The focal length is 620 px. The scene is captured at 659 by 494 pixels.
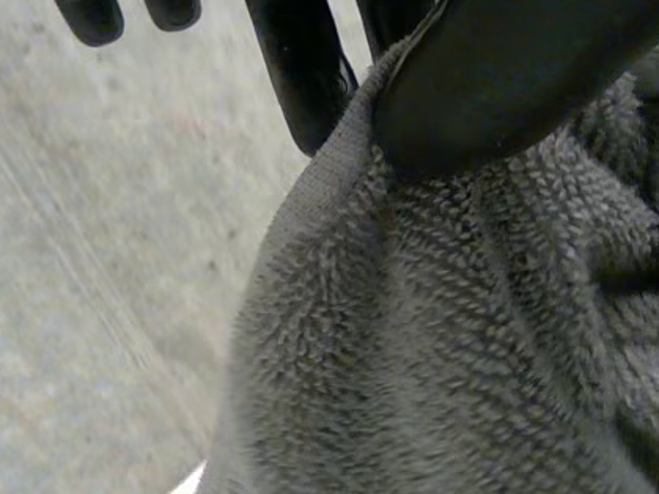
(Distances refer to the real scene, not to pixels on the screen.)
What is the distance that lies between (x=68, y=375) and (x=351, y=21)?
0.508 metres

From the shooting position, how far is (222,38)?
0.657 m

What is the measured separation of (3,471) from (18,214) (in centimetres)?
21.0

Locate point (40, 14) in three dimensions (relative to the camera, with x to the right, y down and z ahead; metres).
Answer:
(-0.266, -0.213, 0.560)

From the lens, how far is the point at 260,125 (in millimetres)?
674

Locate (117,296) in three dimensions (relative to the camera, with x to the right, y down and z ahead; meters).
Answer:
(-0.195, 0.045, 0.580)

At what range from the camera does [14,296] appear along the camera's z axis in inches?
21.07

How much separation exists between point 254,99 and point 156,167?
136mm

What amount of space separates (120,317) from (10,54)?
0.255m

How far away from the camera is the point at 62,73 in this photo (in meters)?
0.567

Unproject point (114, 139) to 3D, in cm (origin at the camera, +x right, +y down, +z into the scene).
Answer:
(-20.5, -10.3, 58.9)

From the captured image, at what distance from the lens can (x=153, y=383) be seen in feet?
1.941

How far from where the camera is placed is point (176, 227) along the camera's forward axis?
61.6cm

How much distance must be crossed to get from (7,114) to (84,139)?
0.216 ft

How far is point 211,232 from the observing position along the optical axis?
63.4cm

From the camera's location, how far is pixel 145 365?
59.0 centimetres

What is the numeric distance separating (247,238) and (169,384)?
0.163m

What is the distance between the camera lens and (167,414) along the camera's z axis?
0.597m
